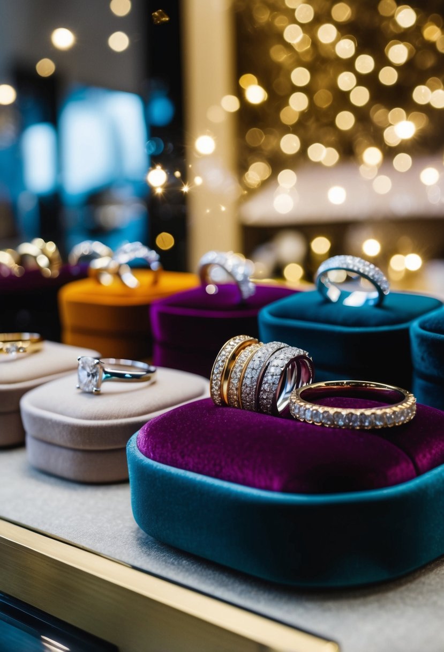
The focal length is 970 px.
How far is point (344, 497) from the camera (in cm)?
17.1
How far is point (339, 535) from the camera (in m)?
0.172
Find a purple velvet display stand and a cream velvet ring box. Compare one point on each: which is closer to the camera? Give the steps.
Purple velvet display stand: at (205, 324), depth: about 25.1 cm
Cream velvet ring box: at (97, 422), depth: about 21.9 cm
Comparison: 21.9 < 25.1
Closer to the camera: cream velvet ring box
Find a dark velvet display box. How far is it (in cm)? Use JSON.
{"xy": [350, 335], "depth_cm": 22.6}
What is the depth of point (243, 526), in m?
0.176
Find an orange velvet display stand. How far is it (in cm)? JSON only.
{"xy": [115, 312], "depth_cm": 28.0}
